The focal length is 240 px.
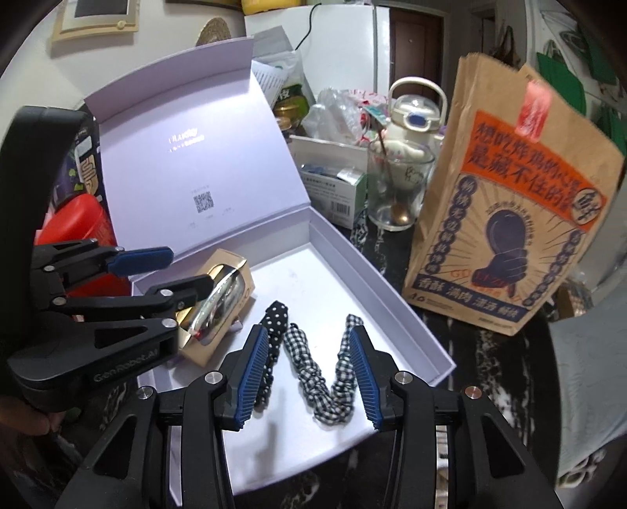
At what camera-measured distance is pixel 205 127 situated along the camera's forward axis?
0.23m

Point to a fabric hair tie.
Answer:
[314, 363]

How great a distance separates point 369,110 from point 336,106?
29.0 centimetres

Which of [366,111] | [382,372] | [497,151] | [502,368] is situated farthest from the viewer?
[366,111]

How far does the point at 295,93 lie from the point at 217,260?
1.321 ft

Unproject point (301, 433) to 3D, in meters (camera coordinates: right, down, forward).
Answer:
(-0.006, 0.136, 0.163)

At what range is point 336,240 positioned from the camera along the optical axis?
0.795 ft

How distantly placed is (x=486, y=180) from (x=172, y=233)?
0.918 ft

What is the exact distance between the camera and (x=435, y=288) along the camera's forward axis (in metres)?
0.21

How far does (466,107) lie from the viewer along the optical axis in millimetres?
100

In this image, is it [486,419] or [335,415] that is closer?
[486,419]

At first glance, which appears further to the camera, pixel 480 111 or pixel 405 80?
pixel 405 80

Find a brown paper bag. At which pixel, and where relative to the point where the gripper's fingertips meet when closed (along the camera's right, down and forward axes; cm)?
[510,203], offset (14.0, -8.2, -0.8)

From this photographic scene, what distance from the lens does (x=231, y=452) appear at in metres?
0.15

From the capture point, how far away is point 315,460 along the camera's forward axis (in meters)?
0.15

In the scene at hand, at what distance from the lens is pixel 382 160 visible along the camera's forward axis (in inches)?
11.63

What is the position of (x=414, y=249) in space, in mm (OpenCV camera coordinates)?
(122, -20, 261)

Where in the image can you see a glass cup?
(395, 187)

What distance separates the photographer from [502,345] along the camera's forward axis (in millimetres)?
192

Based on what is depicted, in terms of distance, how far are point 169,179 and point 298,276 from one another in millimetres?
181

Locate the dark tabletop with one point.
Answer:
(481, 352)
